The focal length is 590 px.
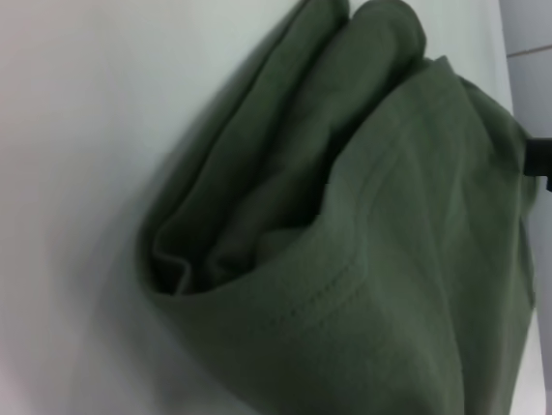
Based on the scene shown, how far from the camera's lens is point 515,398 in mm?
511

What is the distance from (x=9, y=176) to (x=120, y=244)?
0.116 ft

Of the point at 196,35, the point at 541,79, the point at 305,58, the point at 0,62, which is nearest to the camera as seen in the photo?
the point at 0,62

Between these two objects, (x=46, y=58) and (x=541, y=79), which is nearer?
(x=46, y=58)

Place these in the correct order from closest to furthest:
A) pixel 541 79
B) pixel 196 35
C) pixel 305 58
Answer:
pixel 196 35
pixel 305 58
pixel 541 79

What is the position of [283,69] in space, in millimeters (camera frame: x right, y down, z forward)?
(3, -55, 234)

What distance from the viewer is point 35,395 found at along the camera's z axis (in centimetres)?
13.5

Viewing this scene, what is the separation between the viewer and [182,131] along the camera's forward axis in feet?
0.60

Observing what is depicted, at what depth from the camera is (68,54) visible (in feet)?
0.50

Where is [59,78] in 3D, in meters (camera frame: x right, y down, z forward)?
(-0.054, -0.032, 0.149)

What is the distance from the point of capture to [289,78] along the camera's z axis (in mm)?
237

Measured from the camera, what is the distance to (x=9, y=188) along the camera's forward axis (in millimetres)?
134

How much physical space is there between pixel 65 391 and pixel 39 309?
0.070 ft

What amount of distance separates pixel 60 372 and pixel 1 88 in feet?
0.22

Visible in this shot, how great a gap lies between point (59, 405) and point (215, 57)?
121mm

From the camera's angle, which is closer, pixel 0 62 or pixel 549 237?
pixel 0 62

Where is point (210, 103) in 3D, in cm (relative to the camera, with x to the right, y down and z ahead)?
(-2.2, -3.5, 19.8)

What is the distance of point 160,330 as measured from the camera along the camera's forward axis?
16.8 cm

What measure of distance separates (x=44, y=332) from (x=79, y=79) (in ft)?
0.21

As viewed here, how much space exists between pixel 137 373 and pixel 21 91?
0.08m

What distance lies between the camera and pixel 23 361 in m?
0.13

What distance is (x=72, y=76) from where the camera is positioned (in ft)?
0.50

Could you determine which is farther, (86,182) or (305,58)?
(305,58)
